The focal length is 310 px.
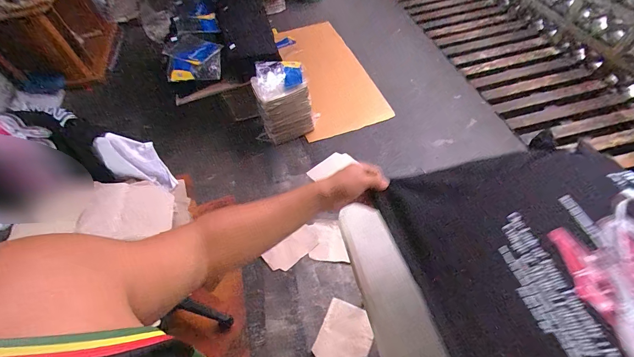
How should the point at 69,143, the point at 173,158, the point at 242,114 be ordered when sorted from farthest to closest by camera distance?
1. the point at 173,158
2. the point at 242,114
3. the point at 69,143

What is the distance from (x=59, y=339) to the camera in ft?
0.585

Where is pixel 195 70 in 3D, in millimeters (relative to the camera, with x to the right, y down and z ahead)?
(-724, -646, 1828)

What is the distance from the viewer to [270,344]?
125.1 cm

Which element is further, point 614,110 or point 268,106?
point 614,110

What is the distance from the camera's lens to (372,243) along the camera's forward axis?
0.703 m

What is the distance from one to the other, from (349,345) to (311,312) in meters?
0.205

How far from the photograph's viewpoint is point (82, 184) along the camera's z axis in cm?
92.6

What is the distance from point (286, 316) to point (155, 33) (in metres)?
2.096

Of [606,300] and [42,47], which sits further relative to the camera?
[42,47]

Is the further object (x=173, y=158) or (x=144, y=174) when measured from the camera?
(x=173, y=158)

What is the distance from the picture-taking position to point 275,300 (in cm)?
135.9

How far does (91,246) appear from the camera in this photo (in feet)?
0.881

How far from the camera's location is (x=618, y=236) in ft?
1.600

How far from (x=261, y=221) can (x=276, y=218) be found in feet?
0.080

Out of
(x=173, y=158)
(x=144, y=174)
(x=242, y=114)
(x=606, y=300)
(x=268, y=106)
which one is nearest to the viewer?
(x=606, y=300)

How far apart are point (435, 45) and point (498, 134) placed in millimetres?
1052

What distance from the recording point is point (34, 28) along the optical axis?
185.1cm

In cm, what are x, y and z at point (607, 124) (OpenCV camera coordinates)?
(173.5, -32.0, 183.4)

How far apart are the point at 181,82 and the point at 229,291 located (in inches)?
48.37

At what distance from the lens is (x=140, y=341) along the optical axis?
0.214 meters

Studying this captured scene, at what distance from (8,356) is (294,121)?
5.540 feet

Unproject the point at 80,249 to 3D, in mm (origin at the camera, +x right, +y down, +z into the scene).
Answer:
(-204, 61, 265)
